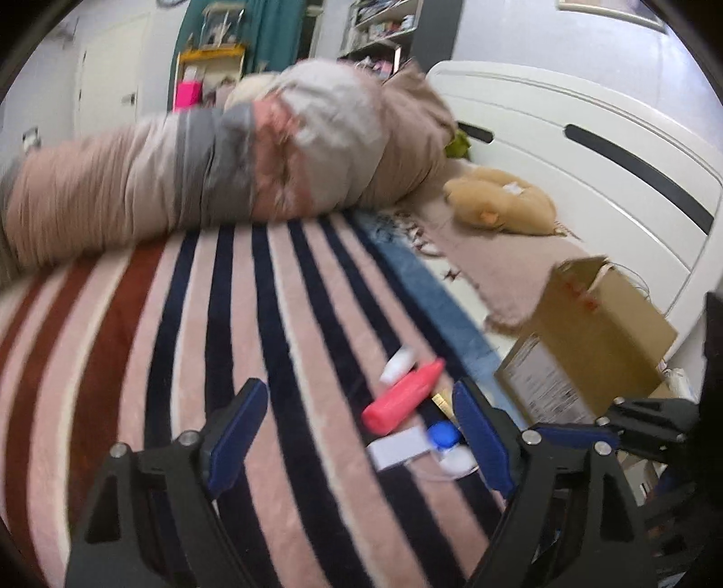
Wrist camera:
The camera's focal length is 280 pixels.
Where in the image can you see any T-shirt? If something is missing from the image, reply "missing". missing
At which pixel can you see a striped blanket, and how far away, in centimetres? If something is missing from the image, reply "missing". (190, 343), 27.8 cm
